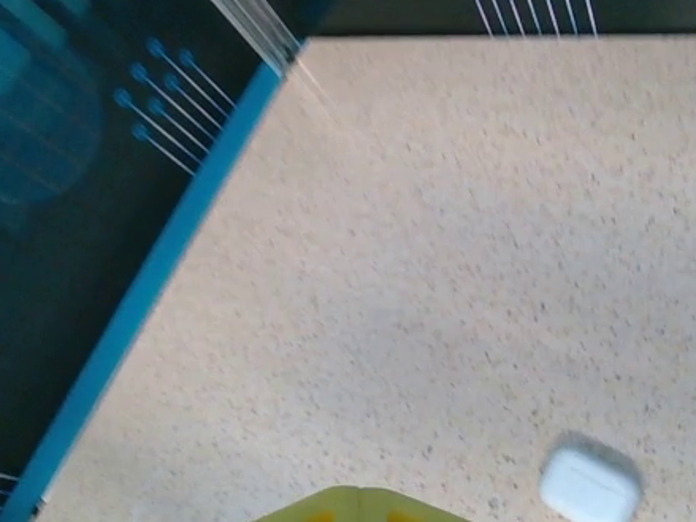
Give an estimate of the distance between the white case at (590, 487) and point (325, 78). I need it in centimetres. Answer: 55.4 cm
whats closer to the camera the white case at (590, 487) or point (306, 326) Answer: the white case at (590, 487)
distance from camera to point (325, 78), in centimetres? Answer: 76.2 cm
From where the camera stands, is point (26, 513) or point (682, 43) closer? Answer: point (682, 43)
